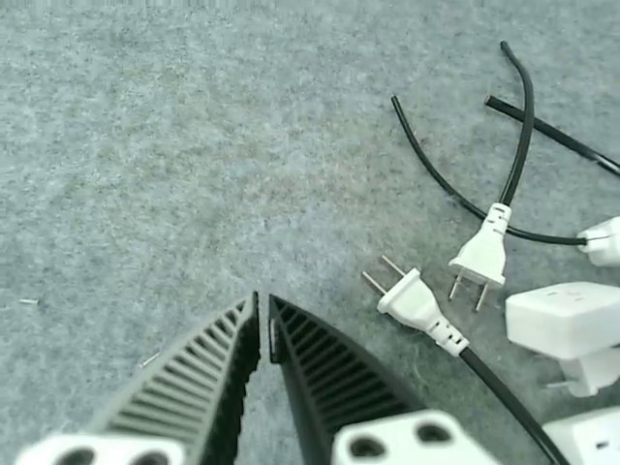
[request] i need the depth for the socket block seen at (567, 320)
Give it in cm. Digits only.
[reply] 14.4
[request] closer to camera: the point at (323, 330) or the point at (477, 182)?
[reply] point at (323, 330)
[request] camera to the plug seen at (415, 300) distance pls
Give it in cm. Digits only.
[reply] 15.6
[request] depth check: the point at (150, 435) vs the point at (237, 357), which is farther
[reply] point at (237, 357)
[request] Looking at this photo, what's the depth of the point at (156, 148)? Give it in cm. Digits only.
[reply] 17.4
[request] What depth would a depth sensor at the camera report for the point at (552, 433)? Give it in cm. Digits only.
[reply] 14.4
